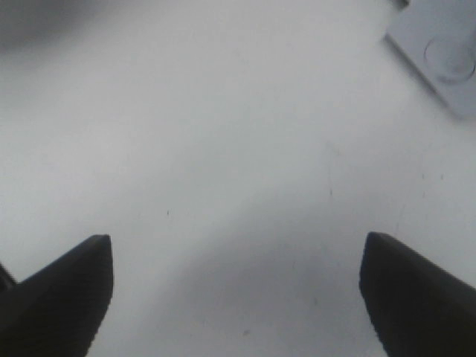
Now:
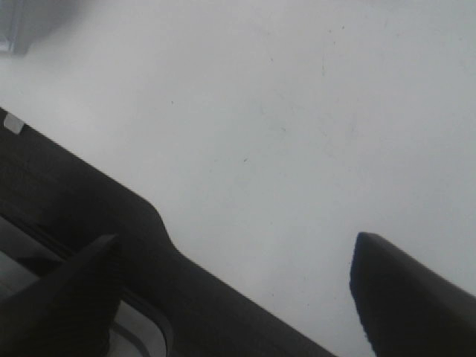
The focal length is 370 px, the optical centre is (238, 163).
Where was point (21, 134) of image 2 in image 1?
out of view
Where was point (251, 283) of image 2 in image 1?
out of view
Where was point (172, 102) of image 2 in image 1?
[169, 212]
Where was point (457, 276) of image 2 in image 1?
out of view
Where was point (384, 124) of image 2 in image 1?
hidden
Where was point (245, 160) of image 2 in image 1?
[246, 334]
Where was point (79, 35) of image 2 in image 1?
[63, 60]
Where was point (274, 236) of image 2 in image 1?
out of view
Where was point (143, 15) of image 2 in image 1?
[170, 61]
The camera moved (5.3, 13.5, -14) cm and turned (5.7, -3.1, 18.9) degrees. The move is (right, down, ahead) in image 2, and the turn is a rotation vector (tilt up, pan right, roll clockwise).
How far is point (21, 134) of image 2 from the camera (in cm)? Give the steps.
In image 1: out of view, so can't triangulate
Estimated depth ≈ 107.9 cm
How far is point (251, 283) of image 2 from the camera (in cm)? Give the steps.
In image 1: out of view, so can't triangulate
Estimated depth ≈ 35.4 cm
